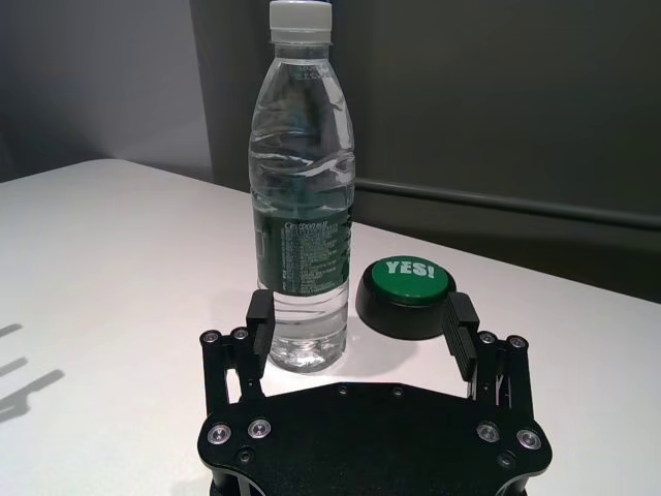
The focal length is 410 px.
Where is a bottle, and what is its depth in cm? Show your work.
Position in the image: (302, 160)
Edge pixels: (251, 186), (352, 186)
Span in the image = 352 - 251 = 101 px
True span ≈ 5.5 cm
Distance = focal length × true span / span in the image = 410 × 5.5 / 101 = 22.3 cm
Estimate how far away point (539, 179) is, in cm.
82.8
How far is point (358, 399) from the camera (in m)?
0.111
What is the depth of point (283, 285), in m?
0.244
